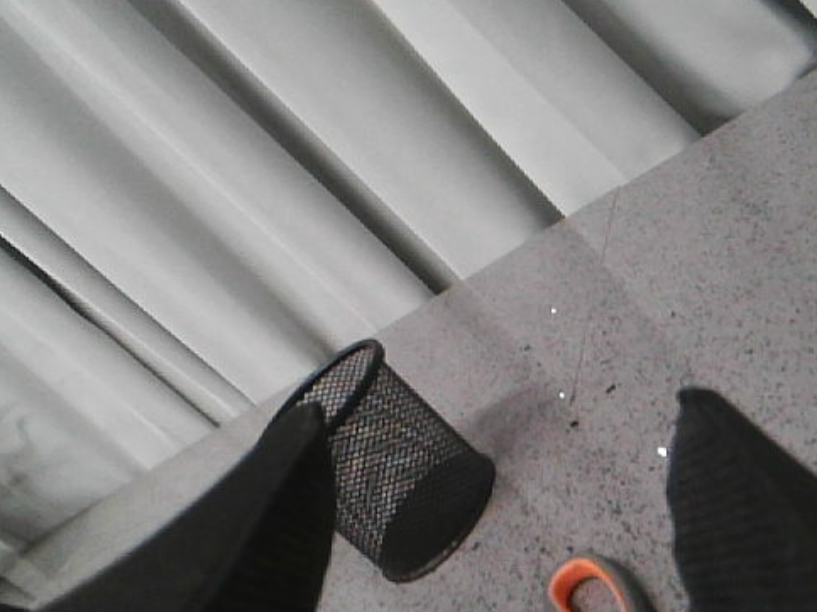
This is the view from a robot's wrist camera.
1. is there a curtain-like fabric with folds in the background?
yes, pale folded fabric hangs across the back.
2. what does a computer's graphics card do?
it renders images and video so they can be shown on a screen.
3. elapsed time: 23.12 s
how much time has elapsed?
23.12 seconds
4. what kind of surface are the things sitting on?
a speckled grey surface
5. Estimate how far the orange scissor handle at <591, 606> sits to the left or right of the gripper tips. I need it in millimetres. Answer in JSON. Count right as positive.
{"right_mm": 36}
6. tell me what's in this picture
a black mesh cup stands on a speckled grey surface in front of pale draped fabric, with an orange and grey loop at the bottom edge and dark gripper fingers on both sides.
